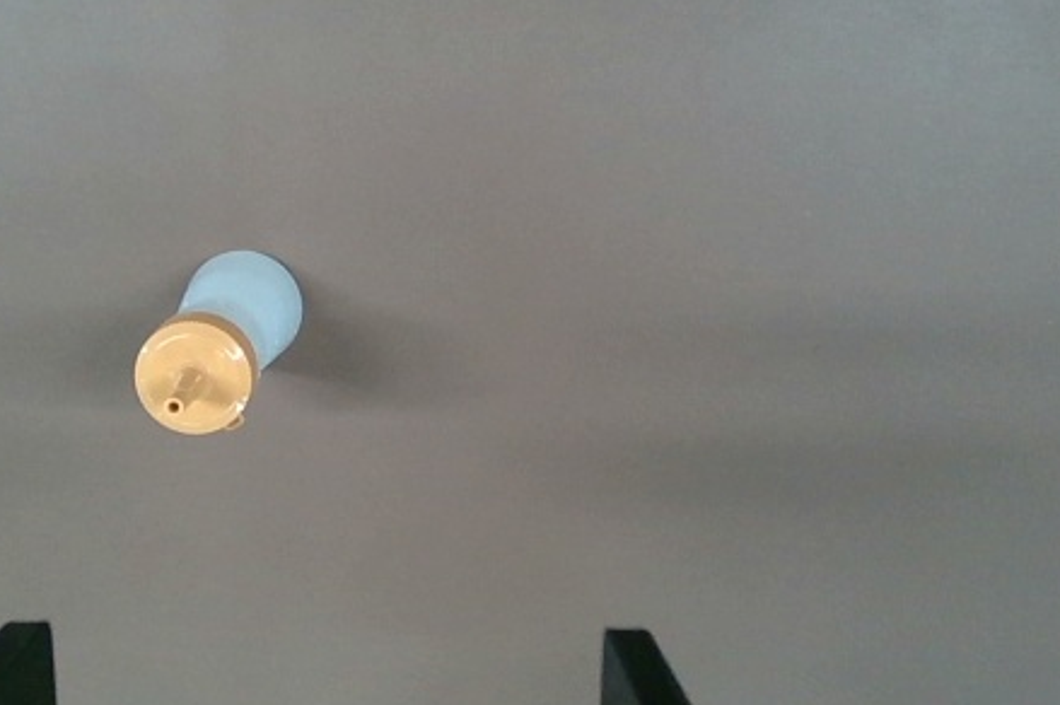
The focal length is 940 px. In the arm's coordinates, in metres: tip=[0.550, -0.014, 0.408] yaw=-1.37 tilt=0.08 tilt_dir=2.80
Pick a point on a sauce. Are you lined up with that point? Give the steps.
Sauce: at (218, 360)
Where the gripper would land: (399, 284)
Offset right in the picture ≈ -0.076 m
Offset up in the picture ≈ -0.008 m
Picture right, in the arm's axes = (cos(yaw), sin(yaw)) = (cos(-1.37), sin(-1.37)) = (0.199, -0.980)
Picture up, in the arm's axes = (-sin(yaw), cos(yaw)) = (0.980, 0.199)
Move = offset right × picture right + offset up × picture up = -0.076 × (0.199, -0.980) + (-0.008) × (0.980, 0.199) = (-0.023, 0.073) m
Target = tip + move = (0.550, -0.014) + (-0.023, 0.073) = (0.527, 0.059) m
Length of the move = √((-0.023)² + 0.073²) = 0.077 m
Lined up (within 0.02 m)? 0.077 ≥ 0.02, so no
